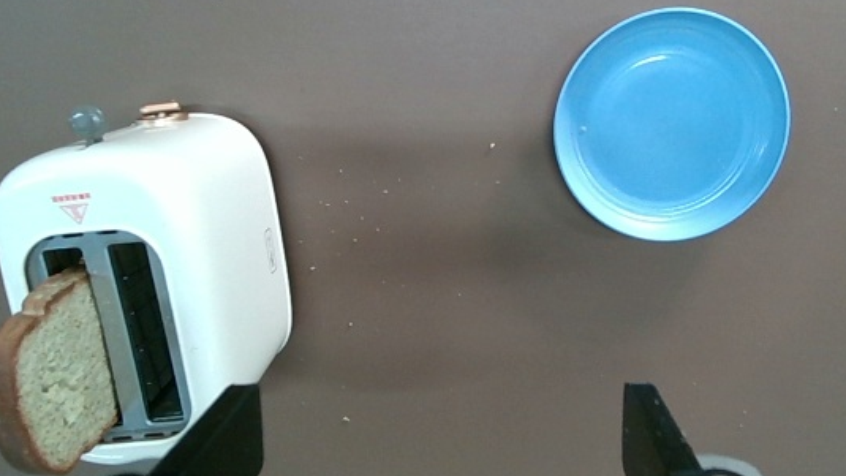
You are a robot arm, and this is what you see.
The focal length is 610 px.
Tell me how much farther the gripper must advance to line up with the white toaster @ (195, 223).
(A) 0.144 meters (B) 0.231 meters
B

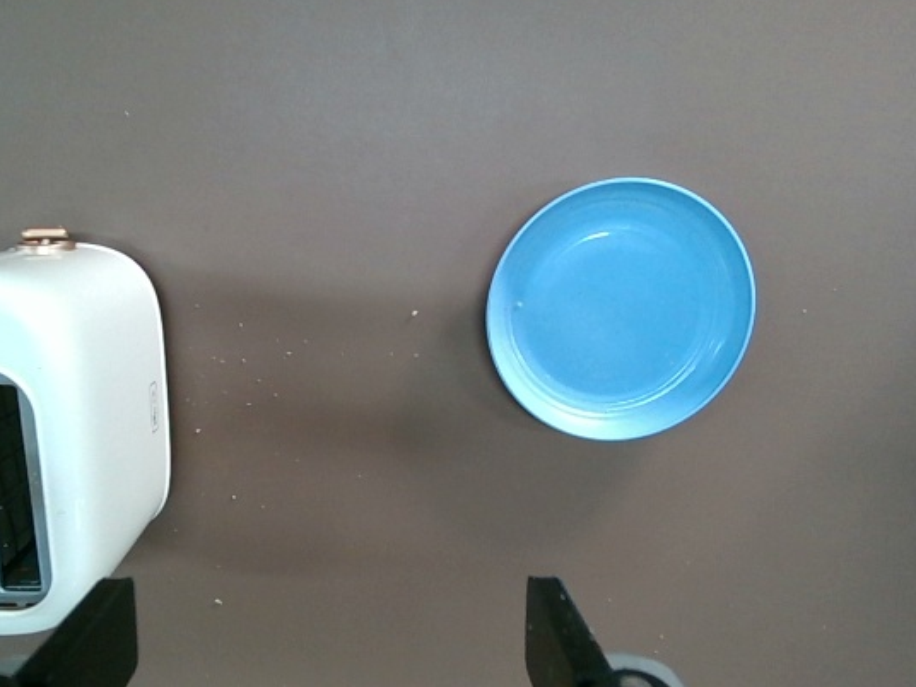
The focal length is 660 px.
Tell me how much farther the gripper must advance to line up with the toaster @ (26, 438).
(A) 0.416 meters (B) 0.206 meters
B

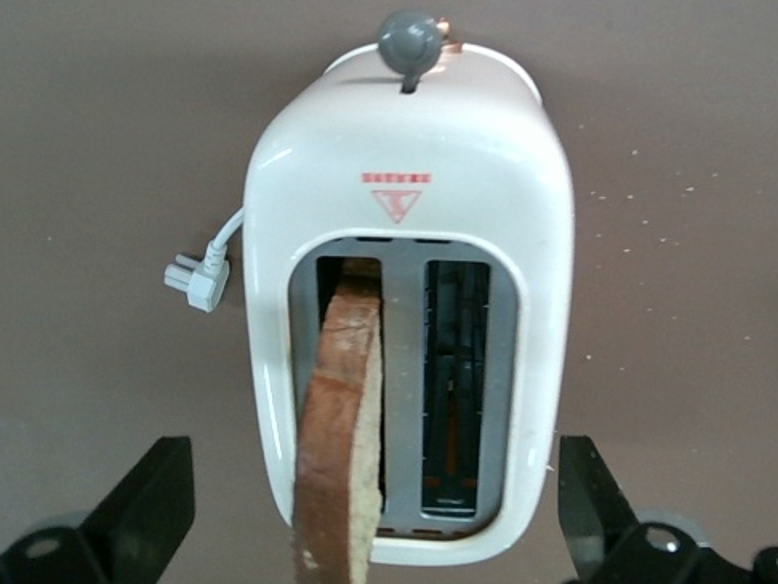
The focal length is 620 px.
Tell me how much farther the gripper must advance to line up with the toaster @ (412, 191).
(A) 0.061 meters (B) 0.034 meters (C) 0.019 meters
A

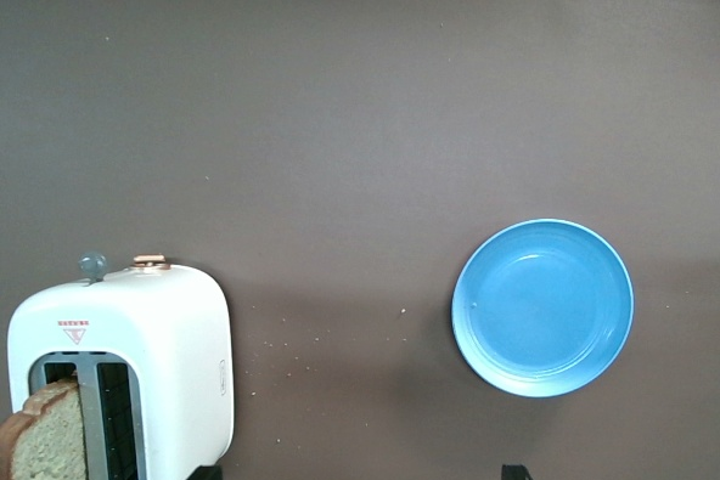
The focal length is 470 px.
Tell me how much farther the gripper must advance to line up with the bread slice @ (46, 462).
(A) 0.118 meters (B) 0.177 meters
B

